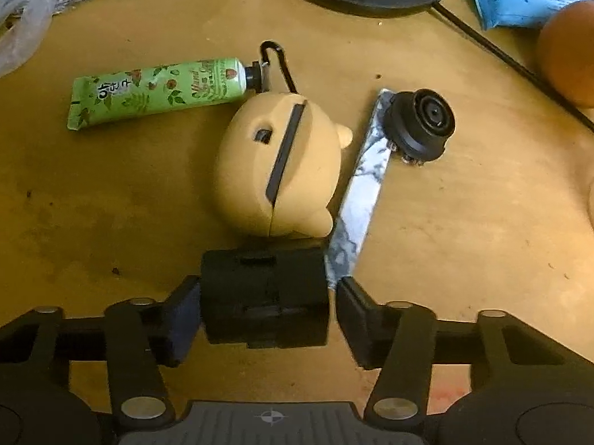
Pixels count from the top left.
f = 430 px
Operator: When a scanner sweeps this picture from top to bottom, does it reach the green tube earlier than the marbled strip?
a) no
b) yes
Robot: b
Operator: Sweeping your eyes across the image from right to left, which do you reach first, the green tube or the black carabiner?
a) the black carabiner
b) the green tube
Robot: a
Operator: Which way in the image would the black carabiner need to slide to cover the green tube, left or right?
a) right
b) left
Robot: b
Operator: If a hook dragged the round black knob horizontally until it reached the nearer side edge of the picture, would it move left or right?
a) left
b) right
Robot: b
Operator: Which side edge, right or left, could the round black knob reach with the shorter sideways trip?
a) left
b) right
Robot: b
